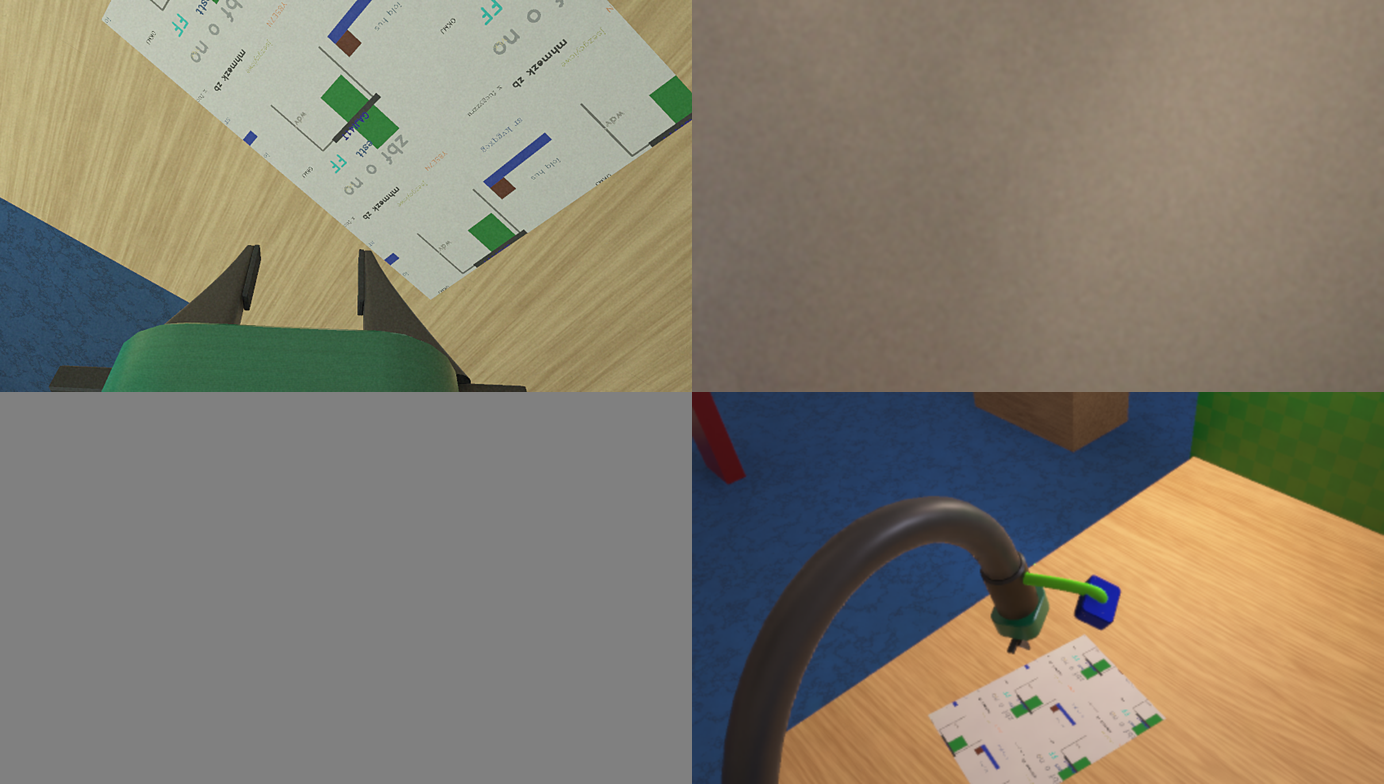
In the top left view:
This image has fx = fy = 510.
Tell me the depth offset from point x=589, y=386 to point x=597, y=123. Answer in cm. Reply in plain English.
Estimated -9.7 cm.
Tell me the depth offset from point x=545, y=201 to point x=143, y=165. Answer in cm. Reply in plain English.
Estimated 5.7 cm.
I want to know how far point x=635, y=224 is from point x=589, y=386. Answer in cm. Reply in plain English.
Roughly 14.6 cm in a straight line.
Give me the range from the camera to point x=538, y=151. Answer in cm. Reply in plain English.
Approximately 30.8 cm.
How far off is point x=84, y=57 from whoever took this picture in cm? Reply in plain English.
34.5 cm from the camera.
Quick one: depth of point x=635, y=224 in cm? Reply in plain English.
Somewhere near 31.8 cm.
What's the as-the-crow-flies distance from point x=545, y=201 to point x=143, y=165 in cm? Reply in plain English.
Roughly 28.4 cm in a straight line.
